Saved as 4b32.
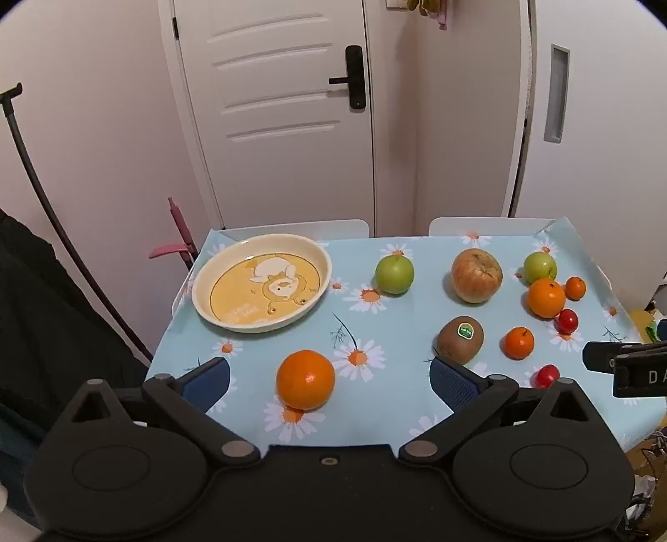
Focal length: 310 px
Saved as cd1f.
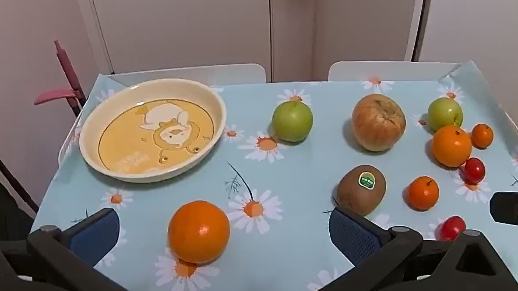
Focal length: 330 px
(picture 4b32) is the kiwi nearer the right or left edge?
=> right
